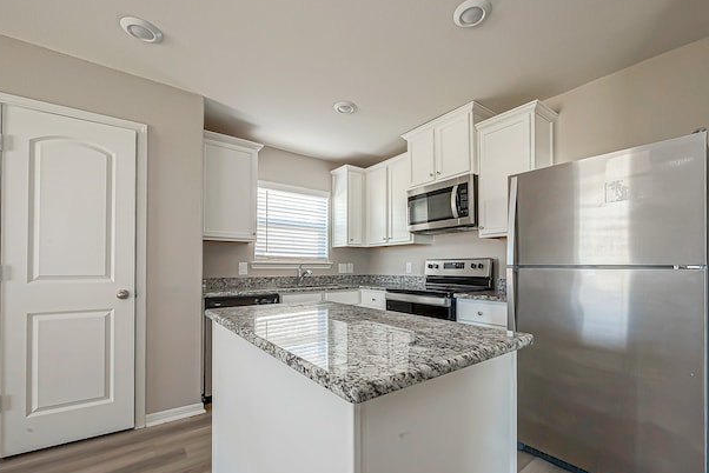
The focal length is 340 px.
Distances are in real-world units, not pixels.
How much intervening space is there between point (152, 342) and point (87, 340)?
1.25ft

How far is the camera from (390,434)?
73 centimetres

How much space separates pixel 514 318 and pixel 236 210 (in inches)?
96.6

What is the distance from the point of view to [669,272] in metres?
1.55

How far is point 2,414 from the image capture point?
1.98 metres

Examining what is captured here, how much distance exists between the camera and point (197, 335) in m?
2.66

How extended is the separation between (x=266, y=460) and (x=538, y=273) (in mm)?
1716

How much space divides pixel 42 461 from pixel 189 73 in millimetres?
2599

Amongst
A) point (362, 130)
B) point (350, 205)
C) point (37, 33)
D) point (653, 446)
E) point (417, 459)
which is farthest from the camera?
point (350, 205)

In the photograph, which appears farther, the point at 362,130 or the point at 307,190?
the point at 307,190

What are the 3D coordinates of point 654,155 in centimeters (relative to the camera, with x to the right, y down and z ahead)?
(140, -38, 160)

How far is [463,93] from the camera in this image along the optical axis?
2.68m

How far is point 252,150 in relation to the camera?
10.7ft

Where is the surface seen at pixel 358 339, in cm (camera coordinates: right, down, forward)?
(1, 28, 94)

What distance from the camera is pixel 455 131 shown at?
117 inches

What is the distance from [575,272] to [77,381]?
10.2ft

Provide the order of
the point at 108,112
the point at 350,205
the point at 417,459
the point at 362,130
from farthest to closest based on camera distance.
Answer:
1. the point at 350,205
2. the point at 362,130
3. the point at 108,112
4. the point at 417,459

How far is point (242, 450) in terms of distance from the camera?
125 centimetres

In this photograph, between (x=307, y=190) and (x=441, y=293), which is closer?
(x=441, y=293)

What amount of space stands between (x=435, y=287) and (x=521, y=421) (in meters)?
1.50

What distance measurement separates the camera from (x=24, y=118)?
207 centimetres

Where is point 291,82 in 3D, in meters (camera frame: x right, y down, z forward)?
(-0.47, -1.15, 2.53)

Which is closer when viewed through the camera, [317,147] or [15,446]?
[15,446]
